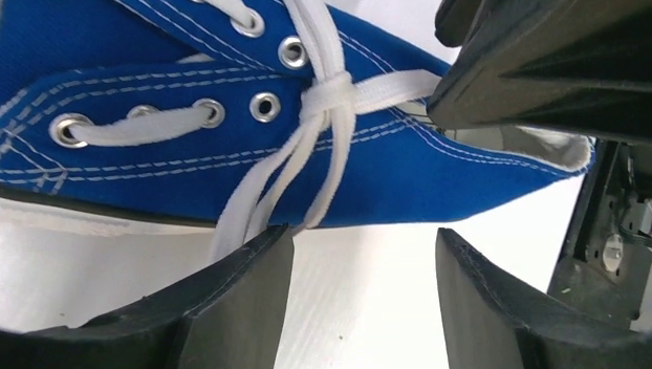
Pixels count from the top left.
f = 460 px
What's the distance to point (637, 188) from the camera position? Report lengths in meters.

0.323 m

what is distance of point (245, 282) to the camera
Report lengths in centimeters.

10.1 cm

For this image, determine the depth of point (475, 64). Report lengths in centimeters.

11.4 cm

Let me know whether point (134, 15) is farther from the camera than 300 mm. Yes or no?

No

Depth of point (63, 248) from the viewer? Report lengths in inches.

6.1 in

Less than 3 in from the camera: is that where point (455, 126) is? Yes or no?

No

